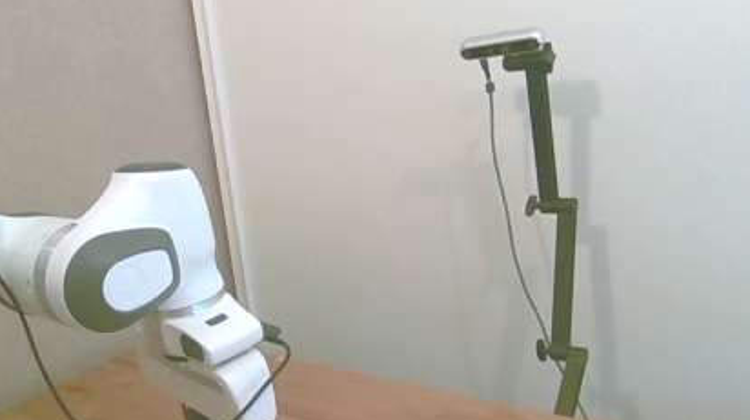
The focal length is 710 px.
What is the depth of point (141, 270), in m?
0.599
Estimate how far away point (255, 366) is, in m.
0.656
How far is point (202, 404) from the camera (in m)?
0.708
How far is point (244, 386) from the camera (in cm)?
64.6
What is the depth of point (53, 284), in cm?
58.2
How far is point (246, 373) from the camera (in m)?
0.649
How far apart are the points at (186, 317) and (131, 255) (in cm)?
10.0
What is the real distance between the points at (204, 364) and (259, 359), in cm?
5.0
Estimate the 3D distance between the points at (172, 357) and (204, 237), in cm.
12.7
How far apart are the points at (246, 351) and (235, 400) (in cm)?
4.6
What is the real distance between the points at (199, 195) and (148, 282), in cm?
10.3
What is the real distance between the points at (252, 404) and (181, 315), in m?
0.105
